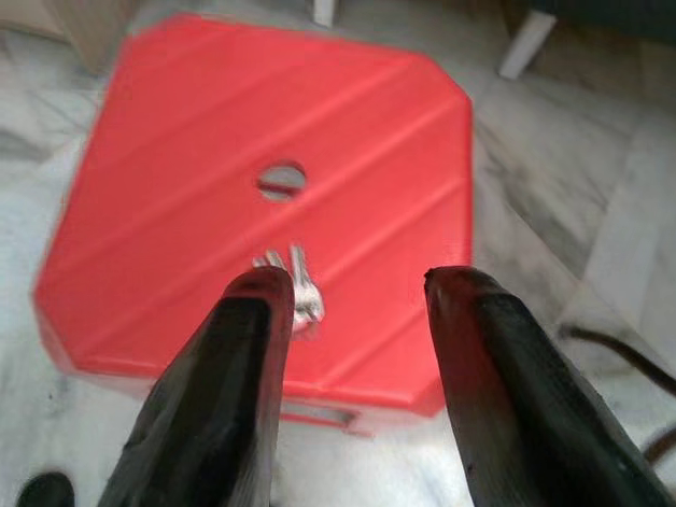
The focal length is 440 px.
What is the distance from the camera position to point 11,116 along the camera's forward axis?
0.775 metres

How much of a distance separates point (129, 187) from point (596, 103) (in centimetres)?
97.2

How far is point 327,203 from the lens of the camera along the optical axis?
0.928 ft

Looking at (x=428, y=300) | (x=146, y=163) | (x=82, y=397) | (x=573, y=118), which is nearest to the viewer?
(x=428, y=300)

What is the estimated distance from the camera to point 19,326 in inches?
25.50

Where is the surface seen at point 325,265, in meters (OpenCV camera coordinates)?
(-0.008, 0.007, 0.268)

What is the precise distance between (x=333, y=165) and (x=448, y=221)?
0.282ft

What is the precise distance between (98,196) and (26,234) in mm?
556

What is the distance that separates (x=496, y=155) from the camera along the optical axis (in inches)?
33.17

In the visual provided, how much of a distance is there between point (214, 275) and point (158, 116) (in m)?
0.123

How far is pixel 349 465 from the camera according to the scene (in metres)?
0.633

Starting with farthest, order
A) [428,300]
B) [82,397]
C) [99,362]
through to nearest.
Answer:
1. [82,397]
2. [99,362]
3. [428,300]

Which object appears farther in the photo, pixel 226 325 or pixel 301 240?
pixel 301 240

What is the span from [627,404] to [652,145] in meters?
0.536

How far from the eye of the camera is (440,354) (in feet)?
0.308

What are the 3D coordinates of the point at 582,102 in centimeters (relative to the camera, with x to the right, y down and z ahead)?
(51.6, -31.8, 90.8)

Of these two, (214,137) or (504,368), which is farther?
(214,137)

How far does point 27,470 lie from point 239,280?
71.4 centimetres

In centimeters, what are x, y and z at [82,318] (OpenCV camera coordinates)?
(-14.5, 3.7, 24.4)

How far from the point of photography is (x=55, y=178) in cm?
74.1

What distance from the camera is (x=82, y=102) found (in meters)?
0.799

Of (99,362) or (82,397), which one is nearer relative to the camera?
(99,362)

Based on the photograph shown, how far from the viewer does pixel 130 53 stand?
0.314 metres
